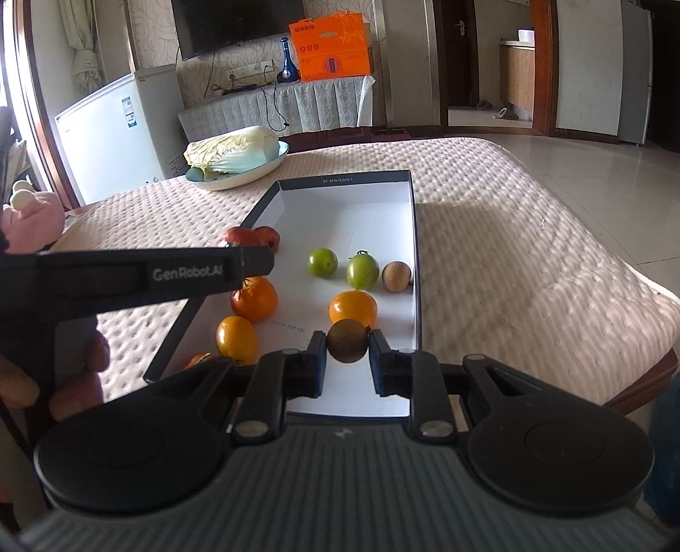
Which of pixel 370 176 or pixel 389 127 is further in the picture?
pixel 389 127

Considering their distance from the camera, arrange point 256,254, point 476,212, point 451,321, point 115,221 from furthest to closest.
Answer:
point 115,221
point 476,212
point 451,321
point 256,254

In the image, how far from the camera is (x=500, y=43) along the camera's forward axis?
2471mm

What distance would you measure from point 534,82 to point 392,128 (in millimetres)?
1530

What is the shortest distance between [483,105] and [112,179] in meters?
3.45

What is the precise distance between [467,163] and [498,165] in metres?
0.05

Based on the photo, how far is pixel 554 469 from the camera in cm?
3.7

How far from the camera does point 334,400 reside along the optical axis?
0.616 feet

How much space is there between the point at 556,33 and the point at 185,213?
2657 millimetres

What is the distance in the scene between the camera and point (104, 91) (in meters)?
1.26

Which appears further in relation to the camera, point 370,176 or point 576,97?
point 576,97

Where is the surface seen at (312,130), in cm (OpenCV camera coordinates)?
(-18.9, -75.8, 173.0)

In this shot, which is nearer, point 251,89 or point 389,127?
point 251,89

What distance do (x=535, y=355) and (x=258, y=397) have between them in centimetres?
19.4

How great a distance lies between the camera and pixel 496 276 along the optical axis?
0.26 metres

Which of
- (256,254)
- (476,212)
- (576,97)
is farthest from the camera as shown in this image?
(576,97)

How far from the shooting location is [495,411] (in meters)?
0.06

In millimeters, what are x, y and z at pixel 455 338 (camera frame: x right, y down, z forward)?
(80, 56, 213)

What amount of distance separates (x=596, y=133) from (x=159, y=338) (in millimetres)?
3154

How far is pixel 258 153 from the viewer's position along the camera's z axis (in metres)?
0.50

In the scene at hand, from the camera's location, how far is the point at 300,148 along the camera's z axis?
5.881ft

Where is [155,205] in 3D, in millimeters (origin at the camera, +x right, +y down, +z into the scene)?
(-356, -104, 513)

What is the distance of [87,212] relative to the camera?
562mm
